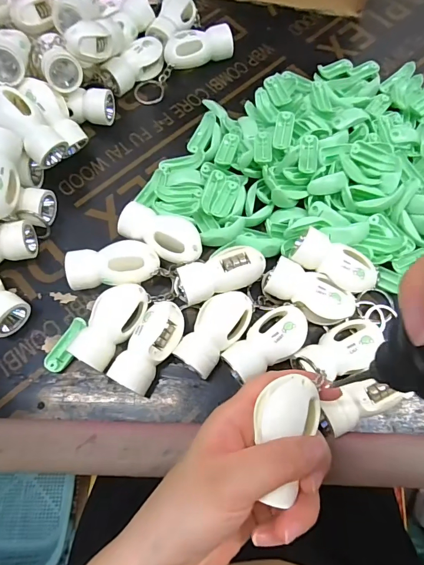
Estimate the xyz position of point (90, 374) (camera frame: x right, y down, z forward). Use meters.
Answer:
(-0.089, 0.067, 0.280)

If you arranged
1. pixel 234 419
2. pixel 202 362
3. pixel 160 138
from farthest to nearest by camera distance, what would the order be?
pixel 160 138
pixel 202 362
pixel 234 419

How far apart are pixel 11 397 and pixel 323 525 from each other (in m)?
0.300

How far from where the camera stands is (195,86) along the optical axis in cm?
37.9

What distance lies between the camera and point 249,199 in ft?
1.036

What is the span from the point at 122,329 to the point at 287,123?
21.9 centimetres

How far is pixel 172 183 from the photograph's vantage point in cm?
32.9

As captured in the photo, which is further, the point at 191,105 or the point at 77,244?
the point at 191,105

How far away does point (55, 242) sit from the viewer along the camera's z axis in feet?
1.037

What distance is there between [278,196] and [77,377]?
0.673 feet

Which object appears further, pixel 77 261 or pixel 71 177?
pixel 71 177

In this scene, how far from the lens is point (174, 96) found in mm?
374

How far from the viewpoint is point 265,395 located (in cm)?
22.1

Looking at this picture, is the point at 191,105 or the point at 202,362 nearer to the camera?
the point at 202,362

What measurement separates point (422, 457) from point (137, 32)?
0.430 m

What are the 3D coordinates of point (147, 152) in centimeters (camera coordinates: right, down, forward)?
(-5.9, -12.0, 35.1)

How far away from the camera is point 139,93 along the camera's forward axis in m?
0.373

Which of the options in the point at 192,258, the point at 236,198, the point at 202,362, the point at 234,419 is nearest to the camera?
the point at 234,419

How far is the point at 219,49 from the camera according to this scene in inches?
14.63

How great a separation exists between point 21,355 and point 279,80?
32.9cm

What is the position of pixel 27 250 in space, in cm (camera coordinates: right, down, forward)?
(-14.3, -2.5, 29.5)

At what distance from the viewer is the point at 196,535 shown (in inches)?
7.29
